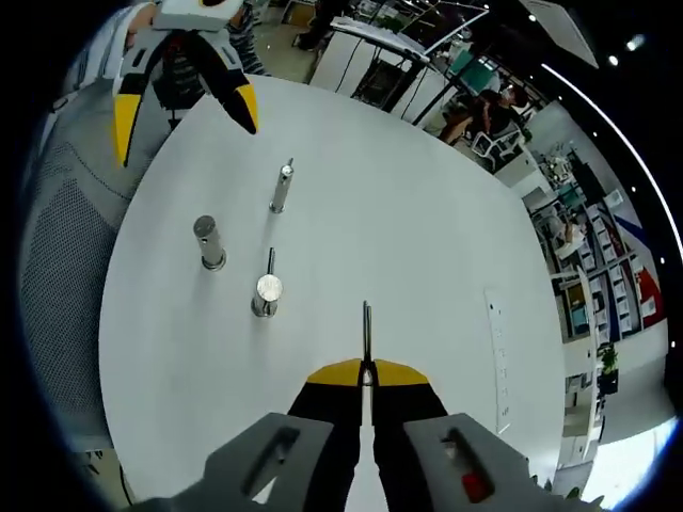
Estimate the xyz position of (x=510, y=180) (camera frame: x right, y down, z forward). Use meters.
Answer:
(2.188, -1.128, 2.490)

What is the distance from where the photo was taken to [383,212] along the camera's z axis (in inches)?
12.80

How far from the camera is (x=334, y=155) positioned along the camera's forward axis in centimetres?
33.0

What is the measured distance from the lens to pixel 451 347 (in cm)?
28.8

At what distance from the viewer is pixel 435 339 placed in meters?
0.280

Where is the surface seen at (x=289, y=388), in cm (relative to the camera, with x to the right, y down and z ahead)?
(-6.2, 12.0, 18.2)

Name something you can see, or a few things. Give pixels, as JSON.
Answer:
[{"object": "cotter pin", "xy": [366, 330]}]

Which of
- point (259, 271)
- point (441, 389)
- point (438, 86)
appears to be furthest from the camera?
point (438, 86)

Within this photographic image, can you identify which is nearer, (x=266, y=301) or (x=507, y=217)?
(x=266, y=301)

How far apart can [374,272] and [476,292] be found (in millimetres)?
215

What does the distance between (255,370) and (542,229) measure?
14.353ft

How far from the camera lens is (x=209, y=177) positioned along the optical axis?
0.223 meters

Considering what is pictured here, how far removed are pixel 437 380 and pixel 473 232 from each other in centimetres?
31.6

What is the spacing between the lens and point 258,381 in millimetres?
173

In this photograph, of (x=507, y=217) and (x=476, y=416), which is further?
(x=507, y=217)

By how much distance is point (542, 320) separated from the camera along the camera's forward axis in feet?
1.610

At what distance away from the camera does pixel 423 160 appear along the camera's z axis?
0.452 metres

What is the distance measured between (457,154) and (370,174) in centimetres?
41.1
